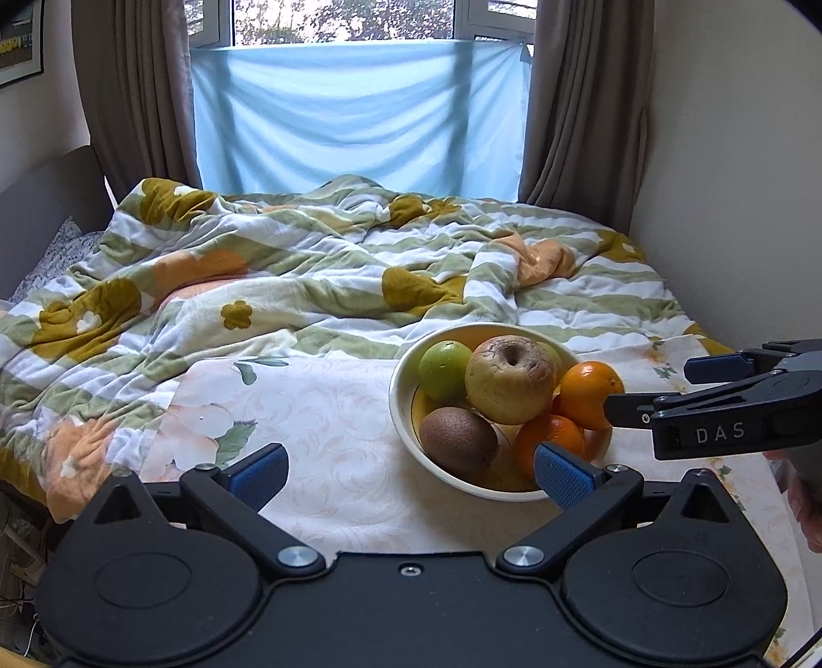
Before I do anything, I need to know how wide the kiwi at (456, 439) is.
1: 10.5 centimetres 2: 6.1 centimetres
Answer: 2
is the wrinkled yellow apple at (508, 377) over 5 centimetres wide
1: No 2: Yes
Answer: 2
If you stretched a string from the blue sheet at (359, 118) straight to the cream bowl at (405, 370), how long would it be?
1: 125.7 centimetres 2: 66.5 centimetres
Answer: 1
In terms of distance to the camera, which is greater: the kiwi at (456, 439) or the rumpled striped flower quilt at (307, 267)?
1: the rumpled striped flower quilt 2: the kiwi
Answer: 1
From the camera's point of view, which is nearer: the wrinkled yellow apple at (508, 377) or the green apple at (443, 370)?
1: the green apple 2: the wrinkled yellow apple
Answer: 2
